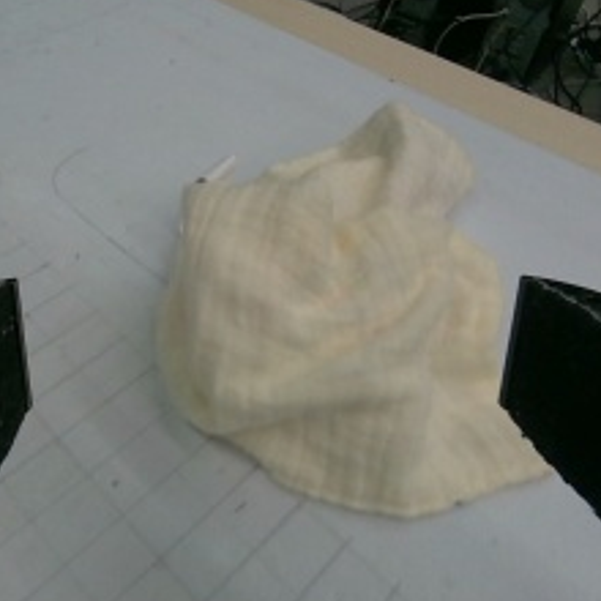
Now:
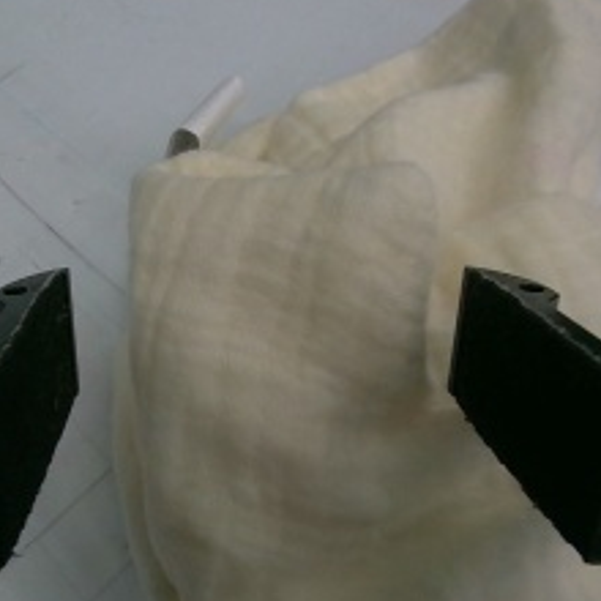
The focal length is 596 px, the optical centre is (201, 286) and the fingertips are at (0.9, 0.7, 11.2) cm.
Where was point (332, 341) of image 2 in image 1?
[283, 255]
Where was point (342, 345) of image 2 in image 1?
[287, 257]
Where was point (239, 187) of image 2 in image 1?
[239, 187]
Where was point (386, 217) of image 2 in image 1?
[308, 198]
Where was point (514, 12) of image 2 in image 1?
[387, 127]
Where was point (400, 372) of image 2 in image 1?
[314, 274]
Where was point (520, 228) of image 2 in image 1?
[375, 218]
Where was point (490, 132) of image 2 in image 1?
[371, 182]
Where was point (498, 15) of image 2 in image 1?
[379, 128]
